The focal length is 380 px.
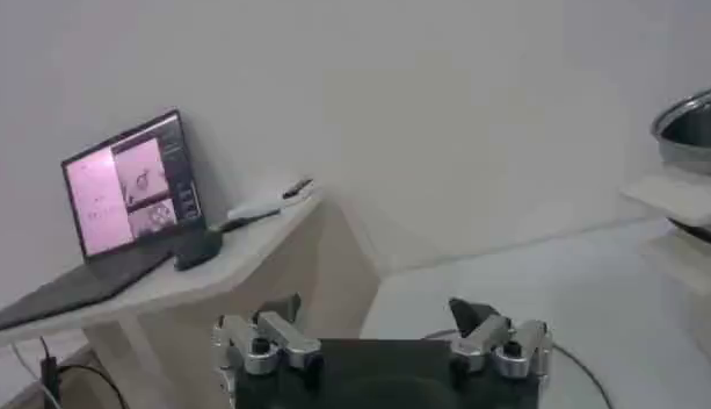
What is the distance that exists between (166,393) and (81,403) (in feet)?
0.737

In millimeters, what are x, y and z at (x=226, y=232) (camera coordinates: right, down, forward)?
(-230, 51, 685)

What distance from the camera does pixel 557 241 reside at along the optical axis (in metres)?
0.646

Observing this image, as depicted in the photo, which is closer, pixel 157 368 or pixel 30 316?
pixel 30 316

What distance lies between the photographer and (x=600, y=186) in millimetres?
621

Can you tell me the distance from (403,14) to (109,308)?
0.620 metres

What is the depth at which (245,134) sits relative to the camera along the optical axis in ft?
2.534

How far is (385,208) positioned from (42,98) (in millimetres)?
841

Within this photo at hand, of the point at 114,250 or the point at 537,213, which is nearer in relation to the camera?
the point at 537,213

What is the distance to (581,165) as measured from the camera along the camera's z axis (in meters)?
0.620

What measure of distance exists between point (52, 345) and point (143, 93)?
0.805m

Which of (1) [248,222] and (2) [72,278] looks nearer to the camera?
(1) [248,222]

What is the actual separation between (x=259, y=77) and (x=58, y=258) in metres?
0.801

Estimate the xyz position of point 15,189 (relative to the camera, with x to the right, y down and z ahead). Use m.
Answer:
(-0.896, -0.038, 1.006)

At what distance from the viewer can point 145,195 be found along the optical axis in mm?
821

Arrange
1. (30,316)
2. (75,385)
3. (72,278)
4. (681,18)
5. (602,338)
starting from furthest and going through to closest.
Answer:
(75,385)
(72,278)
(30,316)
(681,18)
(602,338)

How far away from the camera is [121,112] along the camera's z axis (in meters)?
0.840

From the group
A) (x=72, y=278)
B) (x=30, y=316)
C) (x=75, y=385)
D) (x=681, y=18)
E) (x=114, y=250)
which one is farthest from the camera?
(x=75, y=385)

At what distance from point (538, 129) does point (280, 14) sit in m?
0.488

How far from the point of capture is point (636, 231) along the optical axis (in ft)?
1.916

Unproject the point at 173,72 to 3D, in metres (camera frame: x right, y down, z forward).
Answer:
(-0.369, -0.267, 0.776)

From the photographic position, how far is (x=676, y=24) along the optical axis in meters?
0.534

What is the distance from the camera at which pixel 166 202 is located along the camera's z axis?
80.1 centimetres
